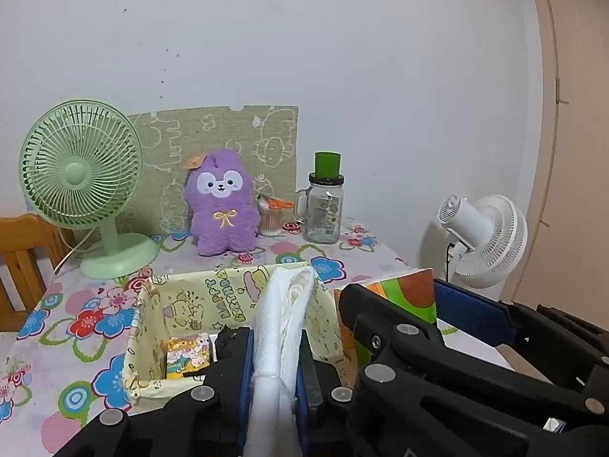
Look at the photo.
| true width of the purple plush toy | 12 cm |
| the purple plush toy distance from lens | 56 cm |
